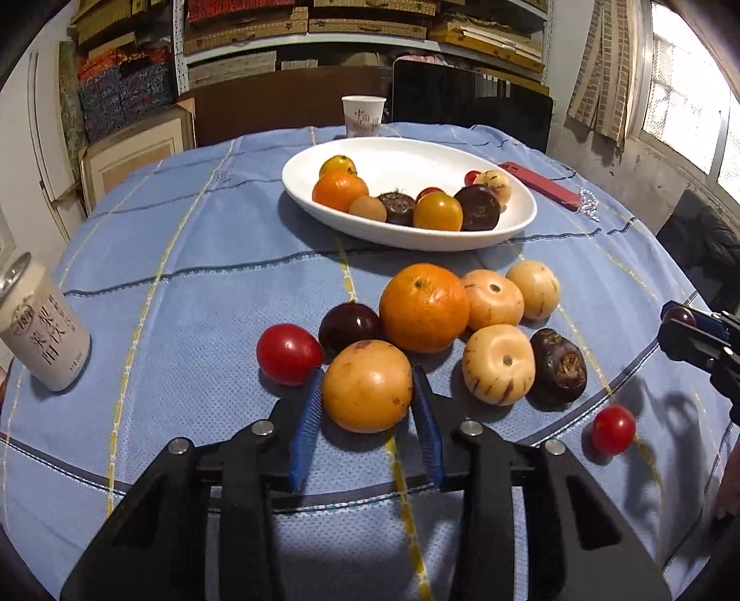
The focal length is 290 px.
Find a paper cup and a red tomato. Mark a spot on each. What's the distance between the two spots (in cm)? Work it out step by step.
Paper cup: at (363, 111), depth ≈ 37.2 cm
Red tomato: at (289, 351), depth ≈ 12.3 cm
Difference in the image plane ≈ 32.5 cm
Depth difference = 37.2 - 12.3 = 24.9 cm
Straight-line distance = sqrt(difference in the image plane^2 + depth difference^2) = sqrt(32.5^2 + 24.9^2) = 40.9 cm
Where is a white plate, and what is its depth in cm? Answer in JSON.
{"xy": [389, 163], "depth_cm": 33.1}
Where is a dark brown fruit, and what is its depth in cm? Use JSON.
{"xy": [561, 374], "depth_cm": 12.4}
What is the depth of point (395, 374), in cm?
10.7
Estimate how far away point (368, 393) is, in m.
0.102
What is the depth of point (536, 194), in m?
0.342
